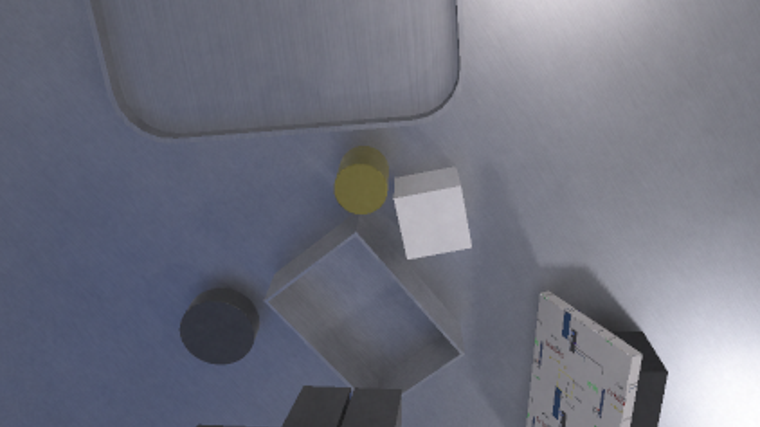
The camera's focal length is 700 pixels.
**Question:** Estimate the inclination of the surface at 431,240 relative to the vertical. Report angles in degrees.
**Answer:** 90 degrees

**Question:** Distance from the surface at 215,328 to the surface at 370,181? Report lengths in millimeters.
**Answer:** 177 millimeters

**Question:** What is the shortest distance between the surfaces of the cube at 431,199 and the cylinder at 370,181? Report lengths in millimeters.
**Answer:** 5 millimeters

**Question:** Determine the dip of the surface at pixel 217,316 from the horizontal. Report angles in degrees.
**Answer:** 0 degrees

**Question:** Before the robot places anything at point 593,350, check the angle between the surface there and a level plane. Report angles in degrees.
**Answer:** 64 degrees

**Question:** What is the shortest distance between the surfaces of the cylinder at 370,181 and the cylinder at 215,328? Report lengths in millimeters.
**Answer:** 123 millimeters

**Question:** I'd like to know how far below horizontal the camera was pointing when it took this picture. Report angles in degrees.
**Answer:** 70 degrees

